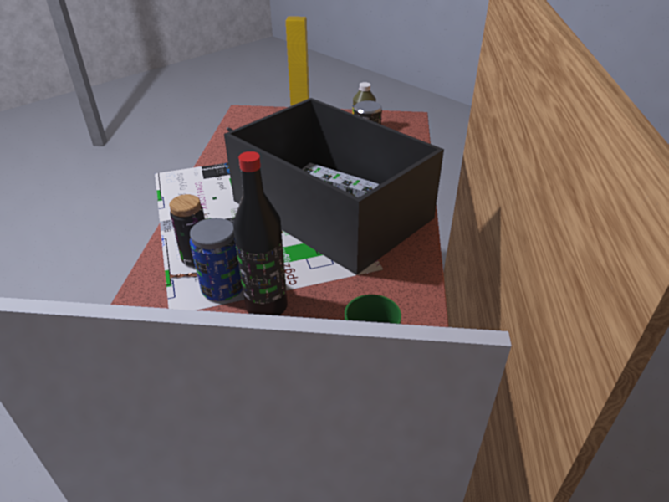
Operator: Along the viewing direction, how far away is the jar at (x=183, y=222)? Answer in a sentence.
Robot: The distance from the camera to the jar at (x=183, y=222) comes out to 0.964 m.
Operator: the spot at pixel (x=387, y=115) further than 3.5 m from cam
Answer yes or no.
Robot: No.
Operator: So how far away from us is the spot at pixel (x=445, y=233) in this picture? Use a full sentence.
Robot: The spot at pixel (x=445, y=233) has a depth from the camera of 2.355 m.
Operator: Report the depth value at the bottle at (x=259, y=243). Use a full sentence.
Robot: The camera sees the bottle at (x=259, y=243) at a depth of 0.819 m.
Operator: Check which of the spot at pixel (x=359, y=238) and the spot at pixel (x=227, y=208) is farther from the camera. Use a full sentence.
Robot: From the camera's viewpoint, the farther of the spot at pixel (x=359, y=238) and the spot at pixel (x=227, y=208) is the spot at pixel (x=227, y=208).
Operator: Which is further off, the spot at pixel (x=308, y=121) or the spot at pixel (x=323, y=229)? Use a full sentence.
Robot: Of the pair the spot at pixel (x=308, y=121) and the spot at pixel (x=323, y=229), the one farther out is the spot at pixel (x=308, y=121).
